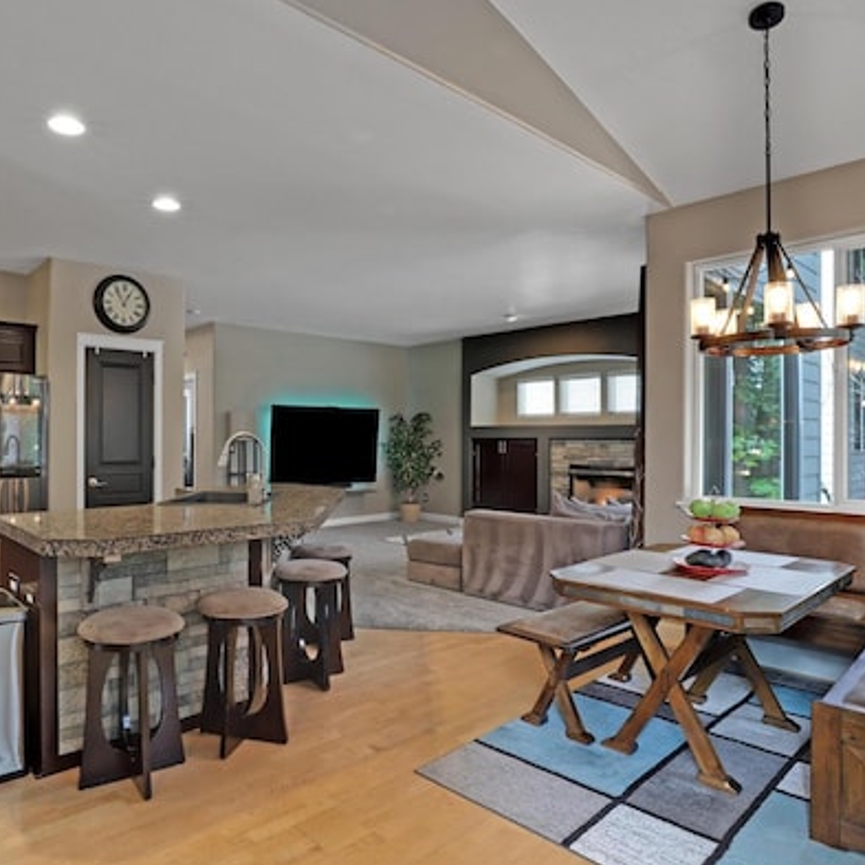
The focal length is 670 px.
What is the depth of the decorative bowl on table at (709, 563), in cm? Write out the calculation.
Edges: (673, 566), (744, 566)
Actual size ≈ 31.4 cm
Size in the image = 744 − 673 = 71 px
Distance = focal length × actual size ÷ size in the image = 670 × 31.4 ÷ 71 = 296.3 cm
